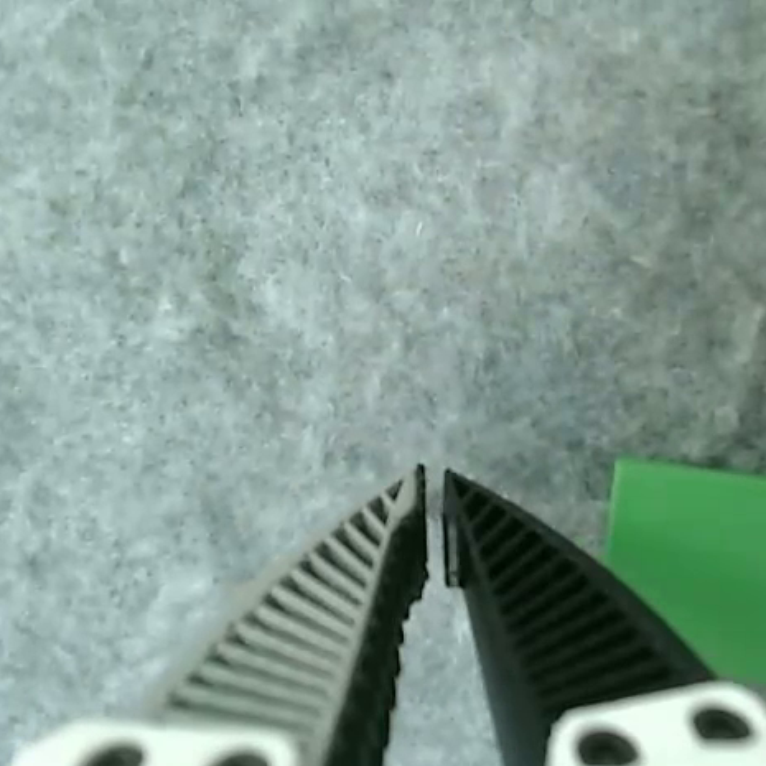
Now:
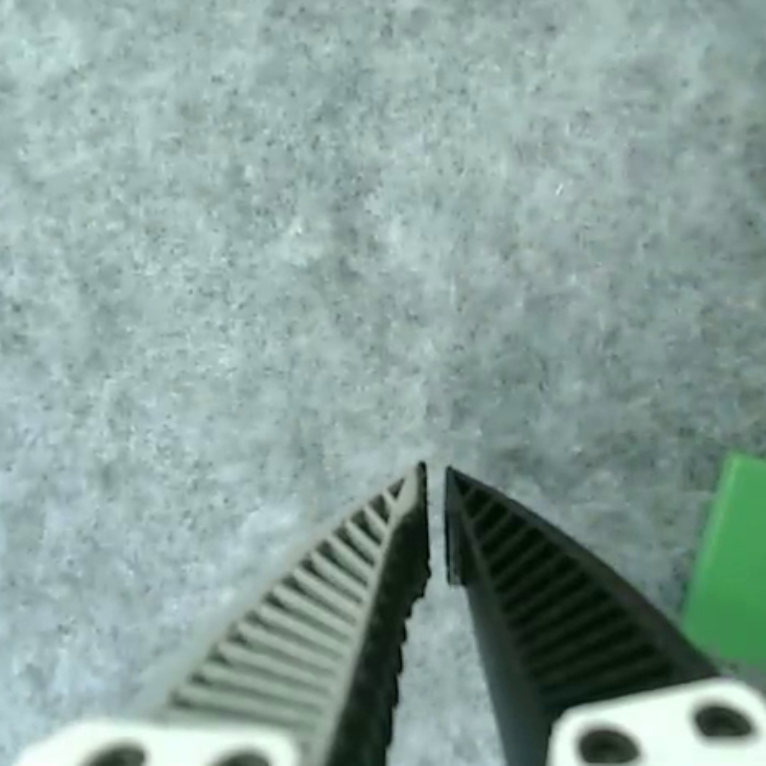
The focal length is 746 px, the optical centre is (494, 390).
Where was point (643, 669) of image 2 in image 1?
on the gripper
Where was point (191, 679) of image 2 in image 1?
on the gripper
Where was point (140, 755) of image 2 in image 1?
on the gripper
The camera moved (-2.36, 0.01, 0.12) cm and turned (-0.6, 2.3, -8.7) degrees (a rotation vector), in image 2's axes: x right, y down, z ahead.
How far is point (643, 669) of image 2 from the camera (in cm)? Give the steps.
Match in image 1: it moves with the camera, so can't triangulate
Estimated depth ≈ 8.5 cm
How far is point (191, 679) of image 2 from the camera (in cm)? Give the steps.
Match in image 1: it moves with the camera, so can't triangulate
Estimated depth ≈ 8.3 cm
